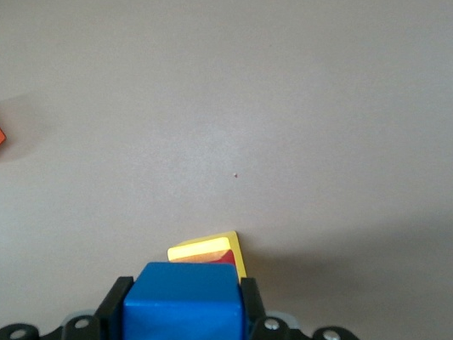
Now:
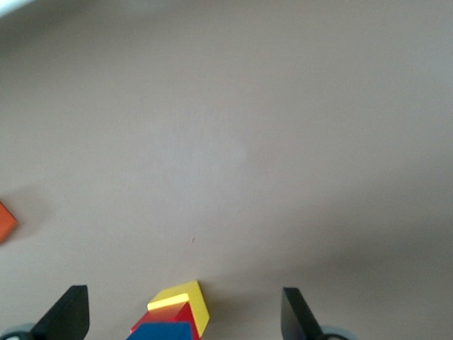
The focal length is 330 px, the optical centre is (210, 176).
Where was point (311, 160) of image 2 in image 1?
[408, 77]
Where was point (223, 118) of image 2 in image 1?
[292, 17]
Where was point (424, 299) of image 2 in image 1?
out of view
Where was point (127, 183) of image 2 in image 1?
[154, 94]
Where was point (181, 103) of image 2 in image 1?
out of view
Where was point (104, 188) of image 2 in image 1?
[123, 100]
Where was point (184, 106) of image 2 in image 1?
[240, 0]
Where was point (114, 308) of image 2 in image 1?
[118, 259]
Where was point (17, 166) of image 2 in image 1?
[15, 67]
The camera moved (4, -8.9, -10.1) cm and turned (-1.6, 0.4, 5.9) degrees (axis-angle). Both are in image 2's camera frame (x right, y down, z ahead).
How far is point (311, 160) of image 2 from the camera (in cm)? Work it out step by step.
Match in image 1: (408, 77)
Lens distortion: small
With the camera's turn undone = (408, 77) rotated by (1.6, -0.4, -5.9) degrees = (395, 47)
Parallax in y = 47 − 160 = -113 px
Pixels from centre = 47 − 176 = -129 px
Depth = (focal length × move down − pixels from centre × move ahead) ÷ parallax = (330 × (-8.9) − (-129) × (-10.1)) ÷ (-113) = (-2937 − 1302.9) ÷ (-113) = -4239.9 ÷ (-113) = 37.5 cm
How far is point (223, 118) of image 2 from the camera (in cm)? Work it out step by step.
Match in image 1: (292, 17)
Lens distortion: small
With the camera's turn undone = (292, 17) rotated by (1.6, -0.4, -5.9) degrees = (273, -2)
Parallax in y = -2 − 118 = -120 px
Pixels from centre = -2 − 176 = -178 px
Depth = (focal length × move down − pixels from centre × move ahead) ÷ parallax = (330 × (-8.9) − (-178) × (-10.1)) ÷ (-120) = (-2937 − 1797.8) ÷ (-120) = -4734.8 ÷ (-120) = 39.5 cm
